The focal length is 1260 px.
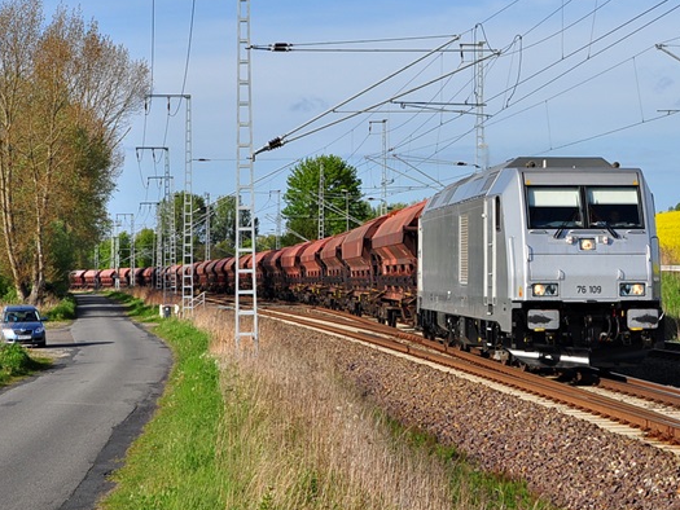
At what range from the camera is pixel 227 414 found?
14743mm

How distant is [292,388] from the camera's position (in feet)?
50.1

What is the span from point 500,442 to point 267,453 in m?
4.07

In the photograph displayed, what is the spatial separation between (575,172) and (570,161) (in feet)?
2.60

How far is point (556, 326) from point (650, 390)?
69.8 inches

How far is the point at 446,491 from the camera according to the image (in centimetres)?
987

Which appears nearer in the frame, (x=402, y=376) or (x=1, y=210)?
(x=402, y=376)

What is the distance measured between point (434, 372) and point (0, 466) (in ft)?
32.5

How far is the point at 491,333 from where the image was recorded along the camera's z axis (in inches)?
859

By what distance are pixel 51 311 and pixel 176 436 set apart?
47.2 metres

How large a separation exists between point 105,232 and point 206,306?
65.4 ft

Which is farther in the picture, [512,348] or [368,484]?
[512,348]

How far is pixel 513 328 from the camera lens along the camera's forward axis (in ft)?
64.0

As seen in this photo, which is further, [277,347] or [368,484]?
[277,347]

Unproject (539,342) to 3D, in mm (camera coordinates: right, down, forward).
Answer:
(3129, 1376, 19685)

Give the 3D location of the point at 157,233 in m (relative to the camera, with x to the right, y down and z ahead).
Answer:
(-9.89, -1.18, 69.73)

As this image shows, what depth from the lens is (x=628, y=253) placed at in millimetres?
19549

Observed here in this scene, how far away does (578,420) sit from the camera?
15555 millimetres

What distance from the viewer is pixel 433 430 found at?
15885mm

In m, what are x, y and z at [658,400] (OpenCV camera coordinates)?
(4.43, 2.03, 17.36)

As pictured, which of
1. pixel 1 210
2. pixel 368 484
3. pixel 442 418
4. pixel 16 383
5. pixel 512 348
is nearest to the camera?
pixel 368 484

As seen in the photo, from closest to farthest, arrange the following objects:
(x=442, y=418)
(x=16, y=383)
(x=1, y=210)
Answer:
(x=442, y=418), (x=16, y=383), (x=1, y=210)

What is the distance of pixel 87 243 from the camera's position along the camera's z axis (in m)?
74.3
